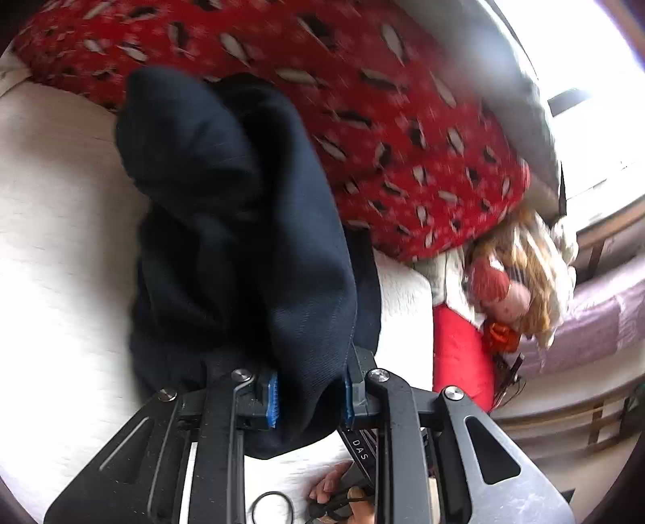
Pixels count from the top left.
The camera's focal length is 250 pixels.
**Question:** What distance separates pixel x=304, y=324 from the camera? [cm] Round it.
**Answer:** 9 cm

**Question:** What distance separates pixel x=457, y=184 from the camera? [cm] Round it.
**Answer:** 32 cm

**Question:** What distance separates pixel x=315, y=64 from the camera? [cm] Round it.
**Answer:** 19 cm

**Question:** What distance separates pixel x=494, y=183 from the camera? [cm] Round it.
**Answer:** 30 cm

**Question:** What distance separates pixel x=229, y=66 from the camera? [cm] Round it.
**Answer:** 19 cm

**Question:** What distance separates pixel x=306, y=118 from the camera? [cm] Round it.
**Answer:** 26 cm

